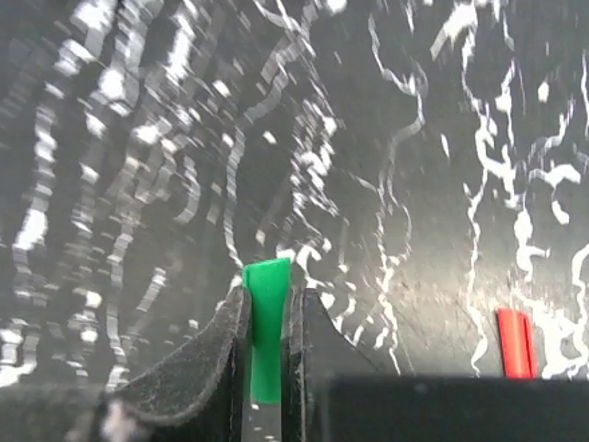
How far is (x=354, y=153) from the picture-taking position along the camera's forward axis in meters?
0.30

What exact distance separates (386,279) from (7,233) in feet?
0.82

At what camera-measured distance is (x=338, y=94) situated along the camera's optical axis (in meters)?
0.31

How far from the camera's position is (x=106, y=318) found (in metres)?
0.32

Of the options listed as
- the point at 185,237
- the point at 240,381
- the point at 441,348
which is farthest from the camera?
the point at 185,237

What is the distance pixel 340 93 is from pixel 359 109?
1.6cm

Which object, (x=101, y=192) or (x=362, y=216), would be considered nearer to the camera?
(x=362, y=216)

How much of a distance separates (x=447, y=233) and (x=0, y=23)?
0.35 m

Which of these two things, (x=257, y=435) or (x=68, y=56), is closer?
(x=257, y=435)

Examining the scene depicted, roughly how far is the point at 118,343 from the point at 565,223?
0.26m

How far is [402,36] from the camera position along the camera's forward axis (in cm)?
31.2

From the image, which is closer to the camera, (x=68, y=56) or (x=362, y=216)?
(x=362, y=216)

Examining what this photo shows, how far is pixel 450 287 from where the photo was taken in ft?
0.89

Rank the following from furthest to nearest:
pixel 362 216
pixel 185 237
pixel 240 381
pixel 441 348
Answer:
pixel 185 237
pixel 362 216
pixel 441 348
pixel 240 381

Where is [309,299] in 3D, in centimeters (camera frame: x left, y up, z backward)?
(-0.4, -1.9, -12.8)

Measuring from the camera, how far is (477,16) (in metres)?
0.30

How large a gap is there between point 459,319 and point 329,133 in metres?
0.13

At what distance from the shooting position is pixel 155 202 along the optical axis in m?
0.33

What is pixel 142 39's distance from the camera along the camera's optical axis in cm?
35.8

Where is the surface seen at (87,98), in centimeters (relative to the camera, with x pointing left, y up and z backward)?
(13.9, 8.2, -35.8)

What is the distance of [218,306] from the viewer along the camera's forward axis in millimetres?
301

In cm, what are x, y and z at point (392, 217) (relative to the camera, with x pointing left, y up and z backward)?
(-5.4, 0.2, -28.8)

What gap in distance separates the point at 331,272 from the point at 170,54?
0.595ft
